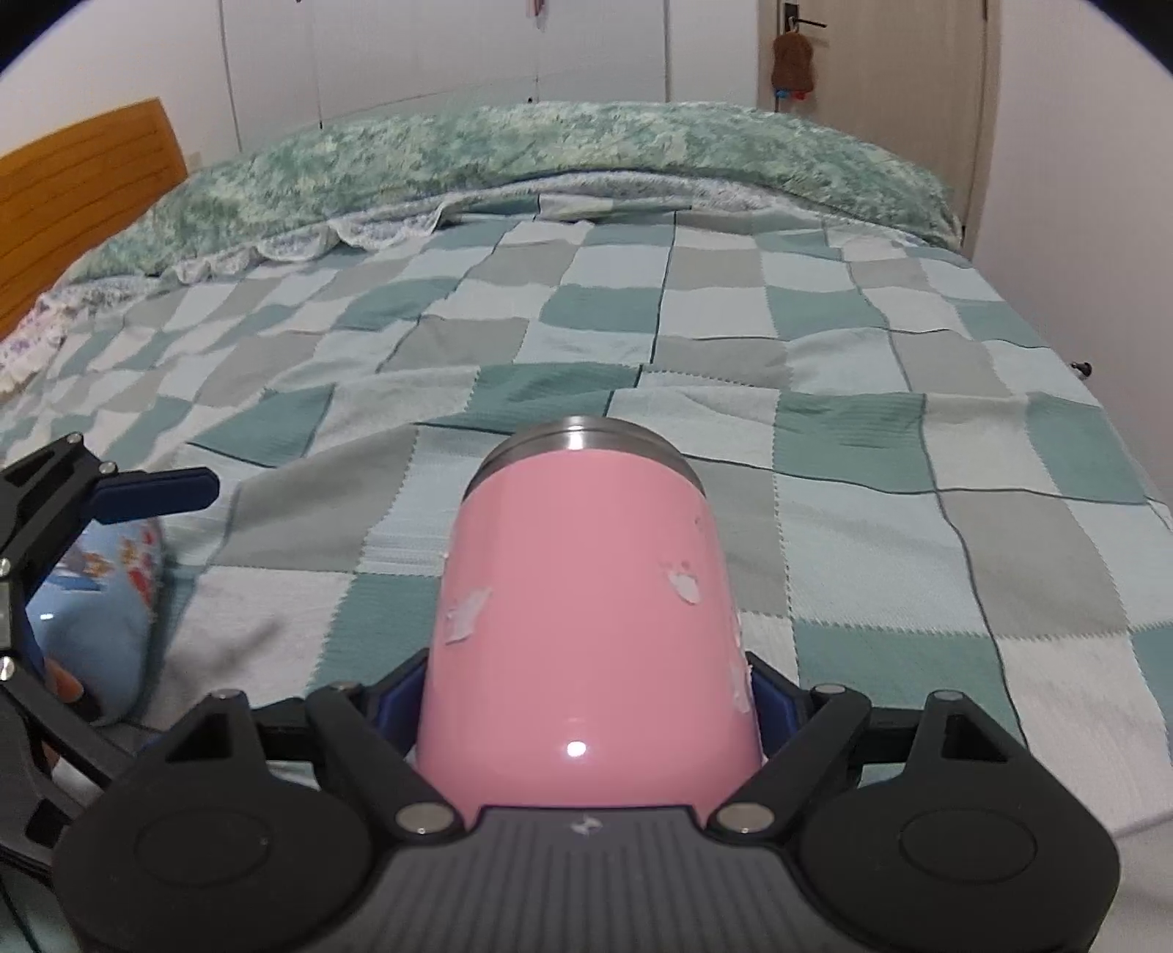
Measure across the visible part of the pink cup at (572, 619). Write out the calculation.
Actual size ≈ 6.4 cm
Opposite edges: (435, 621), (737, 617)
Size in the image = √((737 − 435)² + (621 − 617)²) = 302 px
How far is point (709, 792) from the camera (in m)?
0.08
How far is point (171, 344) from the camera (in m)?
0.51
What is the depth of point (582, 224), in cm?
60.8
